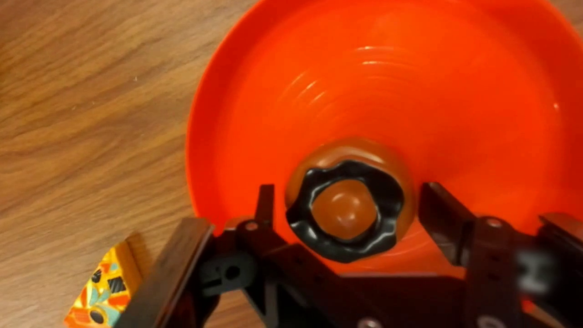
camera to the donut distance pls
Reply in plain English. The depth of the donut is 15.1 cm.
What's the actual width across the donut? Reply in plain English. The donut measures 6.0 cm across.
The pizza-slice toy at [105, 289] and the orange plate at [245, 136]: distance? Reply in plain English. A string stretched from the pizza-slice toy to the orange plate would measure 13.3 cm.
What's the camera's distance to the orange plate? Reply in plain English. Looking through the camera, the orange plate is about 18.6 cm away.
